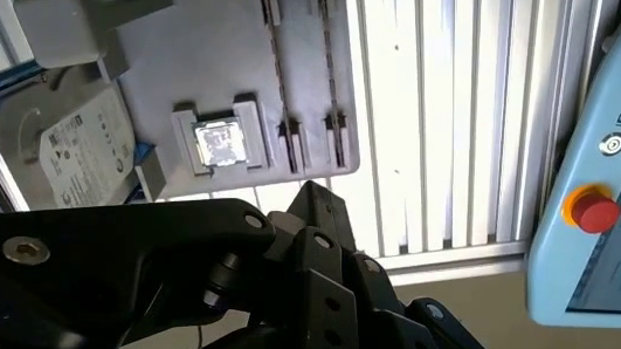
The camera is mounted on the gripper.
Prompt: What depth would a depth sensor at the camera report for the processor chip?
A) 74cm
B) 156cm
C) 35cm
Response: C)

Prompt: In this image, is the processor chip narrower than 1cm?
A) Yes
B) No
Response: B)

